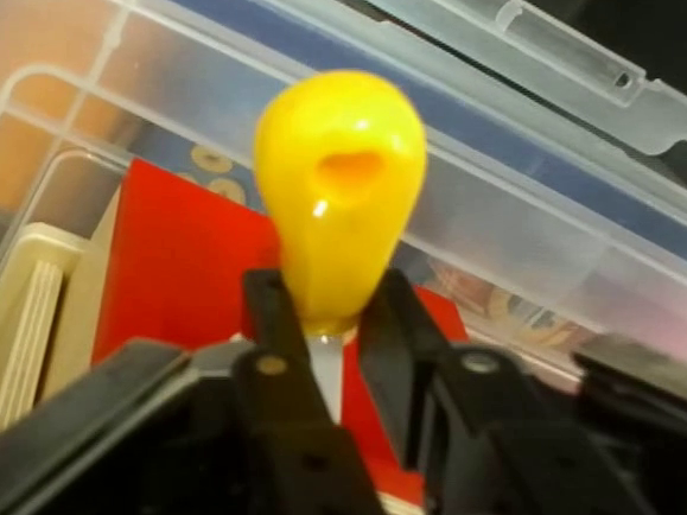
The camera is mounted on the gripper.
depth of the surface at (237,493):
119 millimeters.
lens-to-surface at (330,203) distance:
147 millimeters.
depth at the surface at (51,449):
100 millimeters.
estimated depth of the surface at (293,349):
133 millimeters.
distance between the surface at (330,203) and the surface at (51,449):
66 millimeters.
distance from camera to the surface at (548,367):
330 millimeters.
